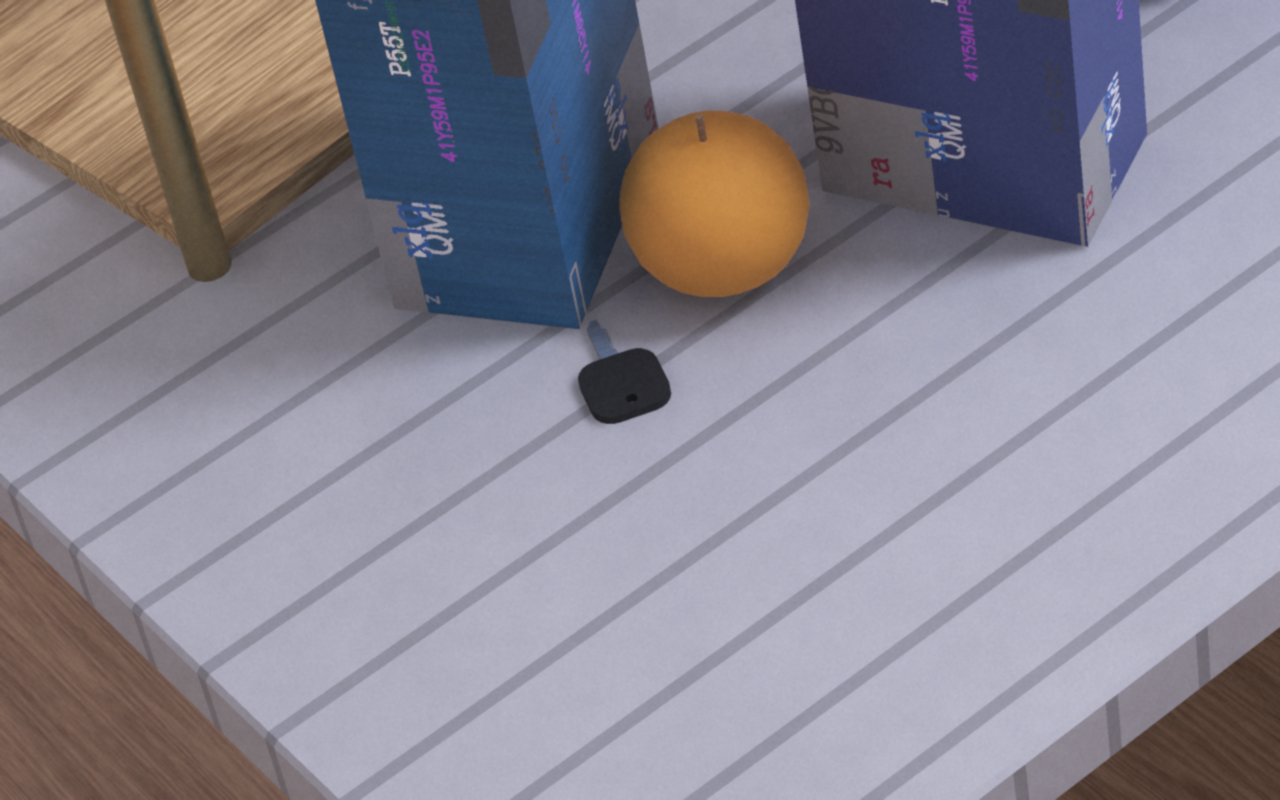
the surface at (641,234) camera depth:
1.31 m
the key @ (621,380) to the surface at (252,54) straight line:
0.22 m
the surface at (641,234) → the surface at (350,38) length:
0.12 m
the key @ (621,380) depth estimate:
1.31 m
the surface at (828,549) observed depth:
1.25 m
